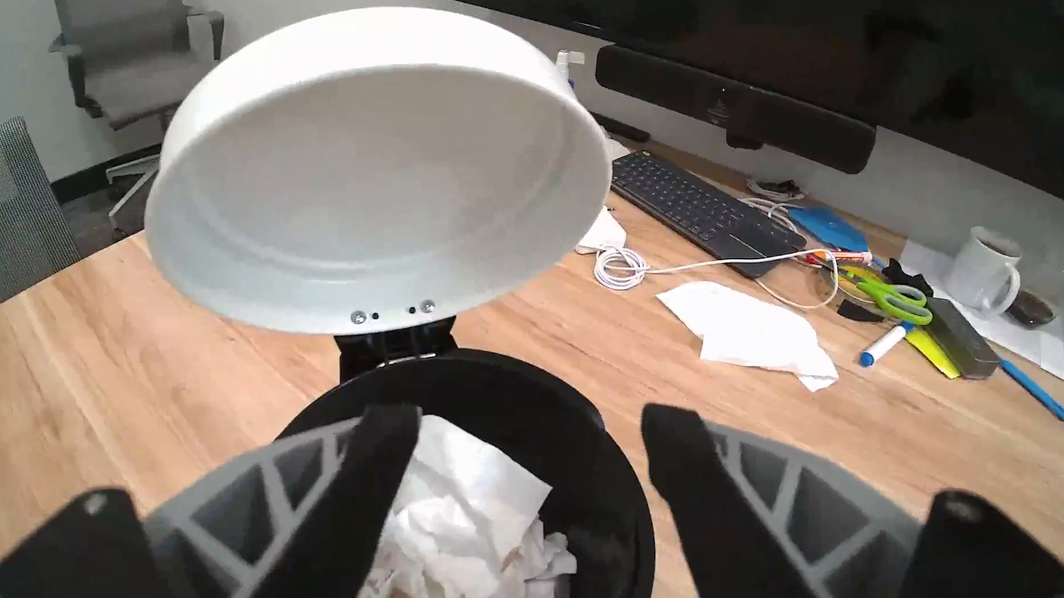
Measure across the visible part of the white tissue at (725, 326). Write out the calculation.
True span ≈ 20.8 cm
Edges: (665, 304), (835, 367)
Span in the image = sqrt((835 - 665)^2 + (367 - 304)^2) = 181 px
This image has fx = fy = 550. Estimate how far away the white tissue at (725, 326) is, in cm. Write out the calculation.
Depth = focal length * true span / span in the image = 550 * 20.8 / 181 = 63.2 cm
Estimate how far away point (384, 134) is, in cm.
21.9
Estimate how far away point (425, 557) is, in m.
0.216
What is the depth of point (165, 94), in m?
1.753
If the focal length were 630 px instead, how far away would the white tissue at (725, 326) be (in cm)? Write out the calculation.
Depth = focal length * true span / span in the image = 630 * 20.8 / 181 = 72.4 cm
